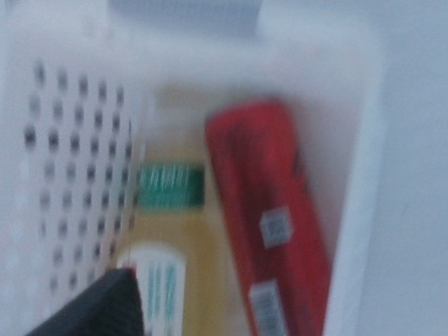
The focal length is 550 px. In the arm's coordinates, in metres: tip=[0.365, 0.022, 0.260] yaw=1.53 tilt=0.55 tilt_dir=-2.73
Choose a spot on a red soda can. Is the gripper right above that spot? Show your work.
Red soda can: at (272, 229)
Spot straight below the gripper: (407, 254)
Error right in the picture ≈ -0.075 m
Error up in the picture ≈ 0.018 m
Picture right, in the arm's axes = (cos(yaw), sin(yaw)) = (cos(1.53), sin(1.53)) = (0.041, 0.999)
Picture up, in the arm's axes = (-sin(yaw), cos(yaw)) = (-0.999, 0.041)
Move = error right × picture right + error up × picture up = -0.075 × (0.041, 0.999) + 0.018 × (-0.999, 0.041) = (-0.021, -0.074) m
Target = tip + move = (0.365, 0.022) + (-0.021, -0.074) = (0.344, -0.052) m
Length of the move = √((-0.021)² + (-0.074)²) = 0.077 m
Lined up (within 0.02 m)? 0.077 ≥ 0.02, so no
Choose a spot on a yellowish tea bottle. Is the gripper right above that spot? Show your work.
Yellowish tea bottle: at (168, 278)
Spot straight below the gripper: (407, 254)
Error right in the picture ≈ -0.134 m
Error up in the picture ≈ -0.008 m
Picture right, in the arm's axes = (cos(yaw), sin(yaw)) = (cos(1.53), sin(1.53)) = (0.041, 0.999)
Picture up, in the arm's axes = (-sin(yaw), cos(yaw)) = (-0.999, 0.041)
Move = error right × picture right + error up × picture up = -0.134 × (0.041, 0.999) + (-0.008) × (-0.999, 0.041) = (0.002, -0.134) m
Target = tip + move = (0.365, 0.022) + (0.002, -0.134) = (0.367, -0.112) m
Length of the move = √(0.002² + (-0.134)²) = 0.134 m
Lined up (within 0.02 m)? 0.134 ≥ 0.02, so no
